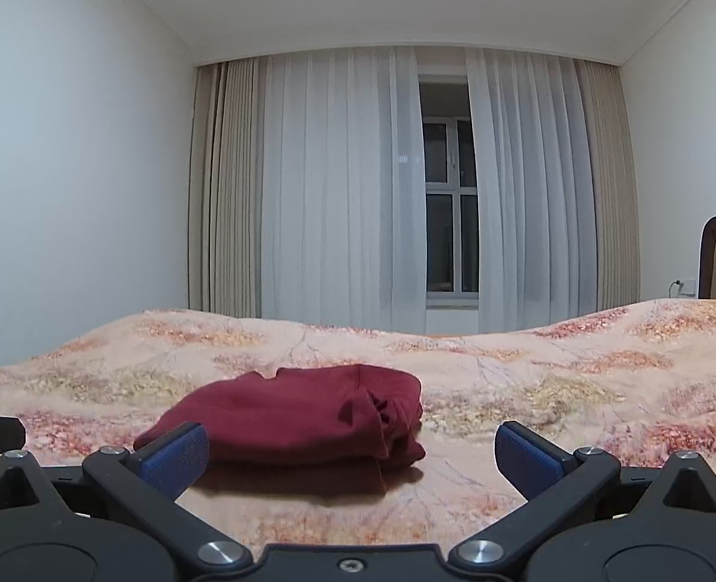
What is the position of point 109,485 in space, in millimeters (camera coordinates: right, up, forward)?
(-47, -36, 69)

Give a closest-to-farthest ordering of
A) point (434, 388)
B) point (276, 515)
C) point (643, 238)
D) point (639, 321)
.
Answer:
point (276, 515)
point (434, 388)
point (639, 321)
point (643, 238)

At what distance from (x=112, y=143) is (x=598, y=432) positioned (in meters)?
2.49

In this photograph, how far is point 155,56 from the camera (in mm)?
2386

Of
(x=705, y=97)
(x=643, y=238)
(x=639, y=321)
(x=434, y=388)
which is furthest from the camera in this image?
(x=643, y=238)

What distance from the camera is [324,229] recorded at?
117.88 inches

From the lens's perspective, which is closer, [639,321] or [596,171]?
[639,321]

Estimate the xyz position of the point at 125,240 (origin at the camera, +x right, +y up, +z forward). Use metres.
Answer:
(-1.298, 0.298, 2.243)

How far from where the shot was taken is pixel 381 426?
30.1 centimetres

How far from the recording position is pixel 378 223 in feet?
9.70

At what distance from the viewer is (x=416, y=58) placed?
9.594 feet

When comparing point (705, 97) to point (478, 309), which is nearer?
point (705, 97)

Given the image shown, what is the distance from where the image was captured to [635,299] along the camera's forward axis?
2.71m

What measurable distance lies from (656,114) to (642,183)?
20.72 inches

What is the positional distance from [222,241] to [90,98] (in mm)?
1407

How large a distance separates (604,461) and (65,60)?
238.8 centimetres

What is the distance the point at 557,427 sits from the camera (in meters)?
0.44

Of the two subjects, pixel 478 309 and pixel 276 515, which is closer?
pixel 276 515

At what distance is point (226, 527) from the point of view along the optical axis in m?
0.25

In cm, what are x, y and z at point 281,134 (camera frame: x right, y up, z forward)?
(-54.0, 111.5, 300.7)

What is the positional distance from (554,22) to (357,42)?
1.40 m

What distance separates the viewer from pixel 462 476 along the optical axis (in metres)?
0.34

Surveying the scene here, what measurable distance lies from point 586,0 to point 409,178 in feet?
5.88
